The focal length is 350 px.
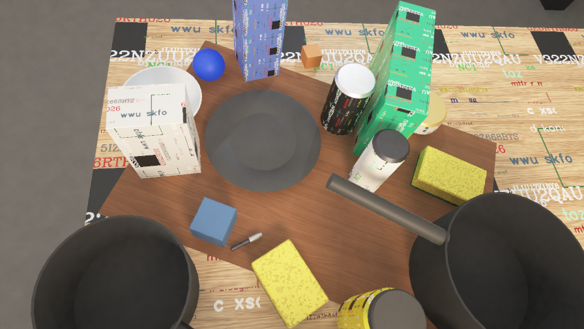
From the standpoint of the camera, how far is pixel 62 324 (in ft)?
1.383

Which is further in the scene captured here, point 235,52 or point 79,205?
point 79,205

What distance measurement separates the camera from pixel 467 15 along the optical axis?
71.94 inches

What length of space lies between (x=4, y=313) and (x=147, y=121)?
1036 millimetres

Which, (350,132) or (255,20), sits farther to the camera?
(350,132)

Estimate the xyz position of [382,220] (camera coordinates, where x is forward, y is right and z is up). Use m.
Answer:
(0.567, 0.149, -0.091)

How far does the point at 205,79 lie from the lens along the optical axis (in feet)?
2.016

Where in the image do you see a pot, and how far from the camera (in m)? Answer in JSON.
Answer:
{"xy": [489, 262], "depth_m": 0.555}

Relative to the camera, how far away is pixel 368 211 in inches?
22.45

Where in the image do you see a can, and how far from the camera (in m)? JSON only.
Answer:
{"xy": [380, 159], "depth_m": 0.468}

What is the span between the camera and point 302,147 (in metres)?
0.596

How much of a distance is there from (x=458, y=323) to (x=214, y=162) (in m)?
0.412

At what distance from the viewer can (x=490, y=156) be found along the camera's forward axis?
0.645 metres

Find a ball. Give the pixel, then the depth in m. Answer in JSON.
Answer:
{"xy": [208, 64], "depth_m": 0.594}

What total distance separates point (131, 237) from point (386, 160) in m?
0.376

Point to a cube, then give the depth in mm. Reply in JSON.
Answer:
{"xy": [311, 55], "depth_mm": 655}

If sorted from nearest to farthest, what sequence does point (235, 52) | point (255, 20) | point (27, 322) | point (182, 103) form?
point (182, 103), point (255, 20), point (235, 52), point (27, 322)

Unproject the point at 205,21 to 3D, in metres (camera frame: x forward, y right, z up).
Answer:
(0.700, -0.174, 0.287)

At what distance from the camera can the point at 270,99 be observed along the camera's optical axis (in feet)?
2.052

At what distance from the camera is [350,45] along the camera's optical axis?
28.33 inches

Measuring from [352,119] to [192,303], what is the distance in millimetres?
362
